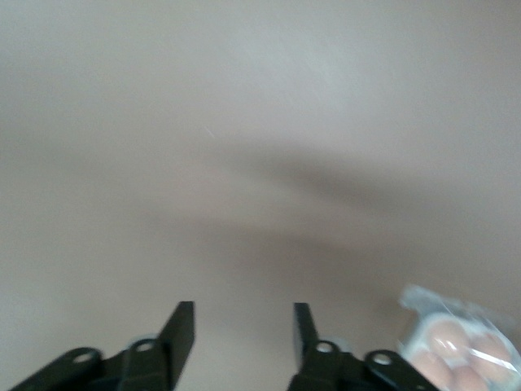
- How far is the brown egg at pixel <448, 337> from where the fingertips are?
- About 0.319 meters
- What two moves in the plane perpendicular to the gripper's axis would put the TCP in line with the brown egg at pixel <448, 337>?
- Right by 0.226 meters, then down by 0.117 meters
